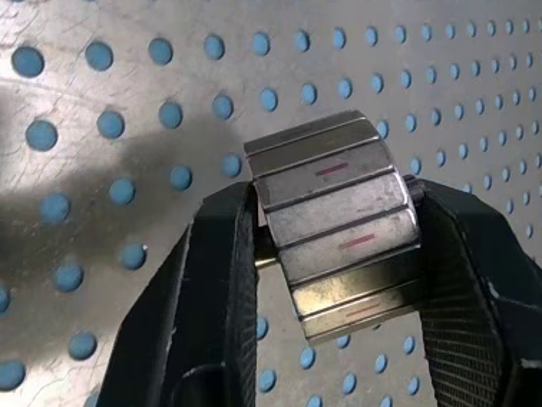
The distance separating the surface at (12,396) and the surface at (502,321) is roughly 9.8 centimeters.
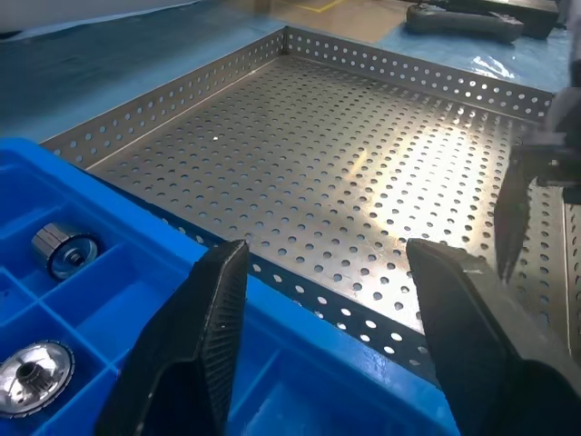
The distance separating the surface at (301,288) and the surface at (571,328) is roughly 17.5 centimeters.
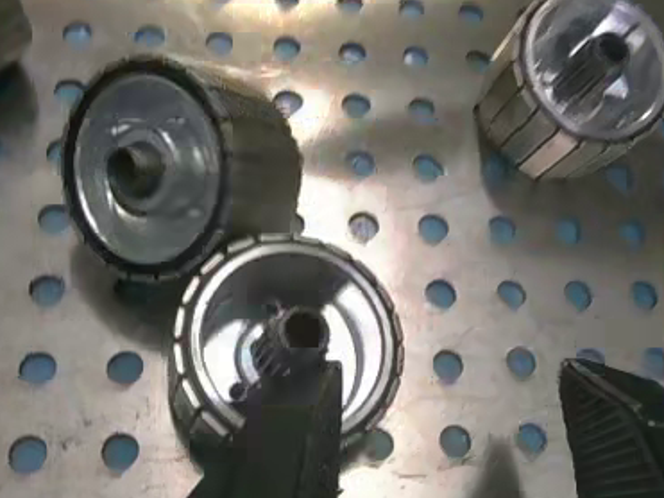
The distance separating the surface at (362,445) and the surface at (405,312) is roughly 2.7 centimeters.
